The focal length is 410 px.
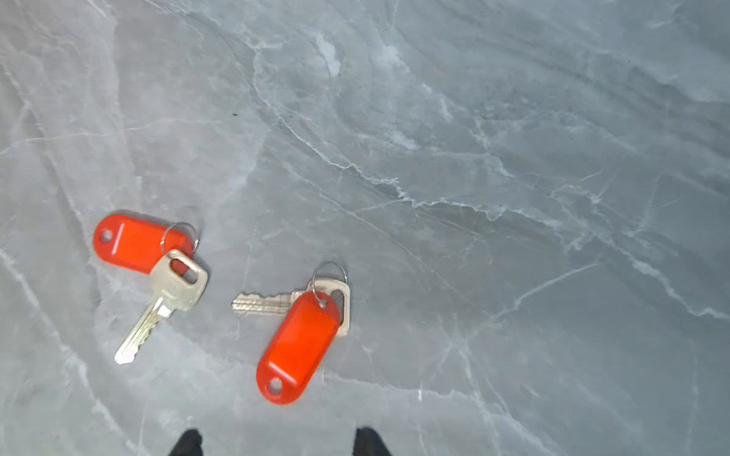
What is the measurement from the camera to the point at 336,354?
18.2 cm

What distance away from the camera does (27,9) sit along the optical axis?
19.0 centimetres

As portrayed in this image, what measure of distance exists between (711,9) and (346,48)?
183mm

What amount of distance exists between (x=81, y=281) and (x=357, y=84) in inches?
6.38

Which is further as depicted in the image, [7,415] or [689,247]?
[689,247]

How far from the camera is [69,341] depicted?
16.3 centimetres

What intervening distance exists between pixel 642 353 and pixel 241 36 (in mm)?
230

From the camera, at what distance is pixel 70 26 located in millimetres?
192

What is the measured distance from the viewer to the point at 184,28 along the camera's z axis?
0.201m

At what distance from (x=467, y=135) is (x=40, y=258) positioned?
213 millimetres

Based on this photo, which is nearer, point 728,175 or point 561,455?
point 561,455

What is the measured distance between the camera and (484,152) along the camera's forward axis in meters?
0.211

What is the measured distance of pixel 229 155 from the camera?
0.192m

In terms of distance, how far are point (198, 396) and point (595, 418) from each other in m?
0.166

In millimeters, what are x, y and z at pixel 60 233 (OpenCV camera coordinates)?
(-146, 3, 171)

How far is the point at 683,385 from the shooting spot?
0.663 ft

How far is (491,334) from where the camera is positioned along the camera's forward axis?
19.4cm

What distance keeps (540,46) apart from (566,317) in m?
0.125

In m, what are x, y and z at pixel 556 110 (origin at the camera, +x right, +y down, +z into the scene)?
(0.089, -0.054, 0.221)

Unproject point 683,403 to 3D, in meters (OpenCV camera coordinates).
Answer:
(0.125, 0.067, 0.201)

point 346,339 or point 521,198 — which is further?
point 521,198
